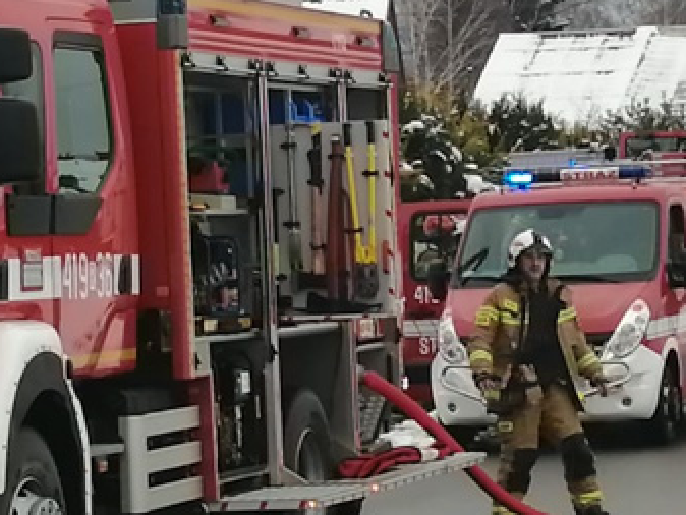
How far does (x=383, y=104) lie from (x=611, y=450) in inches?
272

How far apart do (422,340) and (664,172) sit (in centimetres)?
325

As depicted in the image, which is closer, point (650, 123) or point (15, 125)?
point (15, 125)

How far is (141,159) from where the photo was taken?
11.4m

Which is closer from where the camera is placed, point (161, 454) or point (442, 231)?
point (161, 454)

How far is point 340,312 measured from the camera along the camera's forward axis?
13.3m

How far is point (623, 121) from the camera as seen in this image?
5952 centimetres

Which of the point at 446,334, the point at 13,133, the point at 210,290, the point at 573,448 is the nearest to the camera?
the point at 13,133

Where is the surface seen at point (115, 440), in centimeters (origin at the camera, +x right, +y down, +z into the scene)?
(-101, 81, 1114)

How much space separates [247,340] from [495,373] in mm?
2808

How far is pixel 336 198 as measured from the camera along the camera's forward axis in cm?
1314

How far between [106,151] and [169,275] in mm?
671

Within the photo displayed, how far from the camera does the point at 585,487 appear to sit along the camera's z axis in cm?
1461

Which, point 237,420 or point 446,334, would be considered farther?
point 446,334

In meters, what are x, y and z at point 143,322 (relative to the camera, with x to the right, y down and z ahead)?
(-0.91, 0.30, 11.49)

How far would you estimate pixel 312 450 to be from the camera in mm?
13055

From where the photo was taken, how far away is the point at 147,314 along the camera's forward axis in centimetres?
1148

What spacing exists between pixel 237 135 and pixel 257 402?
132 centimetres

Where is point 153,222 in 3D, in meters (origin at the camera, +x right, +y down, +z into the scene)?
(-0.87, -0.16, 11.46)

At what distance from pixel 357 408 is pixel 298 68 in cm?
190

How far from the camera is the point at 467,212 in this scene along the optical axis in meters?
24.6

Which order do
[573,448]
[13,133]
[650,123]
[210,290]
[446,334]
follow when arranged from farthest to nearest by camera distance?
[650,123]
[446,334]
[573,448]
[210,290]
[13,133]

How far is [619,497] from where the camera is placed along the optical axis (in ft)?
55.6
